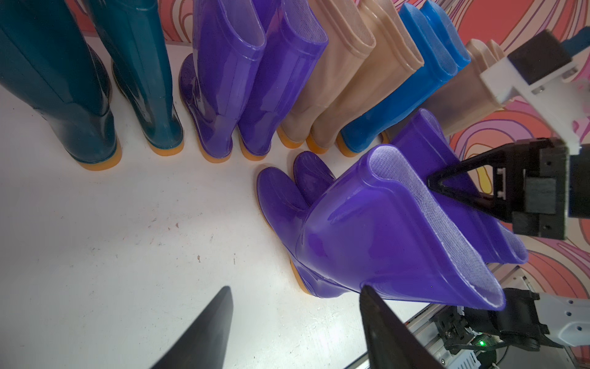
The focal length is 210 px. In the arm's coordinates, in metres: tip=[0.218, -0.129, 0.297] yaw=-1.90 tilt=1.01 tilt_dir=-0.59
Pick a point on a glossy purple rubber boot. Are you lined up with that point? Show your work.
Glossy purple rubber boot: pixel (375, 235)
Where the gripper would land if lowered vertically: (230, 299)
Gap right in the picture ≈ 0.107 m
Gap up in the picture ≈ 0.050 m
Picture right, in the arm's axes = (cos(yaw), sin(yaw)) = (cos(-1.90), sin(-1.90)) = (-0.323, -0.946)
Picture up, in the arm's axes = (-sin(yaw), cos(yaw)) = (0.946, -0.323)
Move = gap right × picture right + gap up × picture up = 0.107 × (-0.323, -0.946) + 0.050 × (0.946, -0.323) = (0.013, -0.117) m
Goal = tip + move = (0.218, -0.129) + (0.013, -0.117) = (0.231, -0.246) m
Distance to move = √(0.013² + (-0.117)²) = 0.118 m
Lined up (within 0.02 m)? 0.118 ≥ 0.02, so no
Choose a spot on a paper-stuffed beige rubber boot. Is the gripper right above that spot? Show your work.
Paper-stuffed beige rubber boot: pixel (351, 45)
Where the gripper would land if lowered vertically: (230, 299)
Gap right in the picture ≈ 0.087 m
Gap up in the picture ≈ 0.269 m
Picture right, in the arm's axes = (cos(yaw), sin(yaw)) = (cos(-1.90), sin(-1.90)) = (-0.323, -0.946)
Picture up, in the arm's axes = (-sin(yaw), cos(yaw)) = (0.946, -0.323)
Move = gap right × picture right + gap up × picture up = 0.087 × (-0.323, -0.946) + 0.269 × (0.946, -0.323) = (0.226, -0.169) m
Goal = tip + move = (0.218, -0.129) + (0.226, -0.169) = (0.444, -0.298) m
Distance to move = √(0.226² + (-0.169)²) = 0.282 m
Lined up (within 0.02 m)? 0.282 ≥ 0.02, so no
